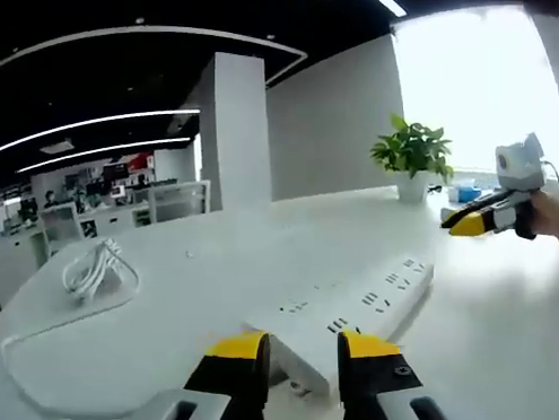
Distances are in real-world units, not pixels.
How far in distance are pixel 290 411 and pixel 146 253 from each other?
1.533ft

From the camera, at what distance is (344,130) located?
2.735m

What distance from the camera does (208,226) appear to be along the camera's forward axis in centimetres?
69.7

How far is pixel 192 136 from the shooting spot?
494.3 centimetres

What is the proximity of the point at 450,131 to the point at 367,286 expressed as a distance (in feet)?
7.755

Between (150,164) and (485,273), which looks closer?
(485,273)

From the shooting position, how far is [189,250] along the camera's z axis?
0.470 meters

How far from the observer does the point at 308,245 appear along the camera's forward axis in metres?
0.443

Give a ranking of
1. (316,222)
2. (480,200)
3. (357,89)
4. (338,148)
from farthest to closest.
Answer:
(338,148)
(357,89)
(316,222)
(480,200)

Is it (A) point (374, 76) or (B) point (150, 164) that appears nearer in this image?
(A) point (374, 76)

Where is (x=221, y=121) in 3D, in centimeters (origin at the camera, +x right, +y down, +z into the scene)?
(-75.4, -114.6, 289.1)

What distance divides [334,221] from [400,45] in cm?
256.5

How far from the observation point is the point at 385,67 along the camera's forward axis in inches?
83.51

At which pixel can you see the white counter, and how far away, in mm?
(208, 267), 369 mm

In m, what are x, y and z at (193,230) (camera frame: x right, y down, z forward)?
(-0.249, 0.058, 0.661)

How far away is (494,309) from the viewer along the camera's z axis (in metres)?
0.153

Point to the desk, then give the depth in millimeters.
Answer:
[151,278], 329 millimeters

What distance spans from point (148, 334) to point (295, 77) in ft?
12.161

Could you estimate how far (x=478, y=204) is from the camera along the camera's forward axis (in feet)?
0.853
